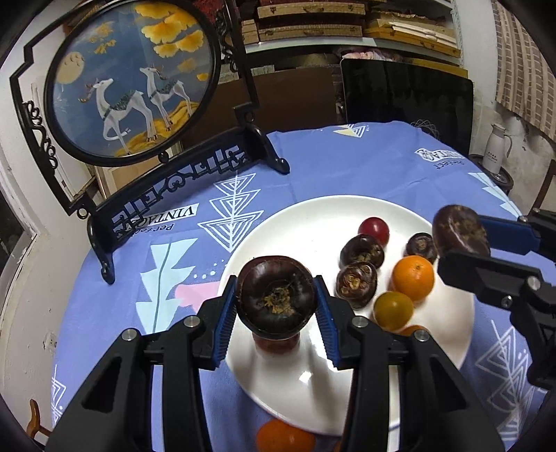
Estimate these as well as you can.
Of the black stand near (132, 80) and the dark brown round fruit near (276, 296), the one nearer the lens is the dark brown round fruit.
When the point at (355, 285) and the blue tablecloth near (365, 167) are compared by camera distance, the farther is the blue tablecloth near (365, 167).
The red fruit near (374, 228) lies at roughly 21 cm from the camera.
Given the black panel near (407, 97) and the white plate near (295, 382), the farther one from the lens is the black panel.
The image puts the point at (349, 201) at a depth of 26 cm.
The point at (195, 259) lies at roughly 27 cm from the camera.
